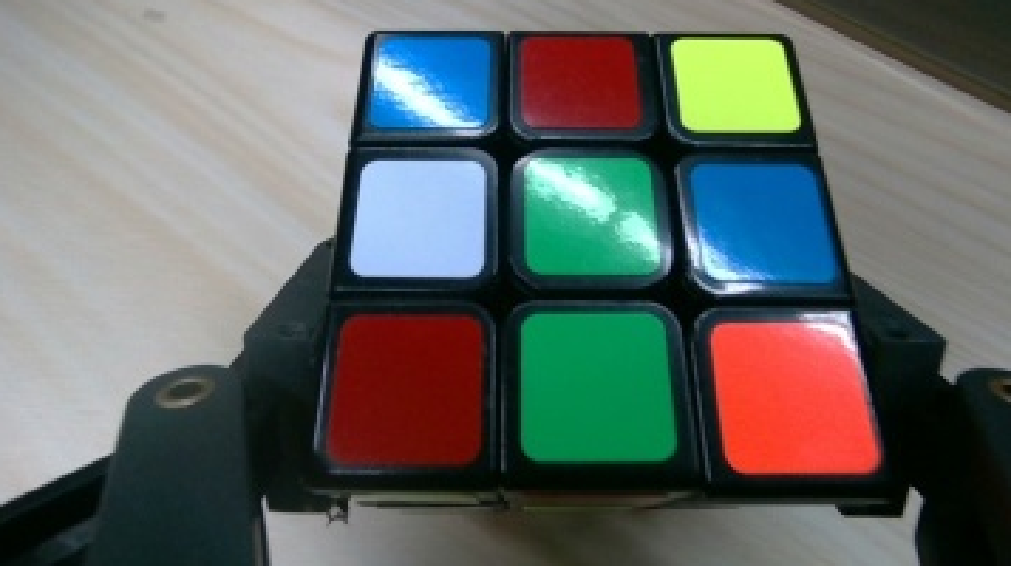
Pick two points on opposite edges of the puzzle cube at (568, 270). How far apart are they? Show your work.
Real size ≈ 5.8 cm
Endpoints: (332, 270), (848, 270)
Size in pixels = 848 − 332 = 516 px
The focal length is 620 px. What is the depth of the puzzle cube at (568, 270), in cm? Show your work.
Depth = focal length × real size ÷ size in pixels = 620 × 5.8 ÷ 516 = 7.0 cm
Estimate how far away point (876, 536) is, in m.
0.109
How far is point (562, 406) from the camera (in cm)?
6.1
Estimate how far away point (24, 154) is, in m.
0.167
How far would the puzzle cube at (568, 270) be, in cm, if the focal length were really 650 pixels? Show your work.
Depth = focal length × real size ÷ size in pixels = 650 × 5.8 ÷ 516 = 7.3 cm
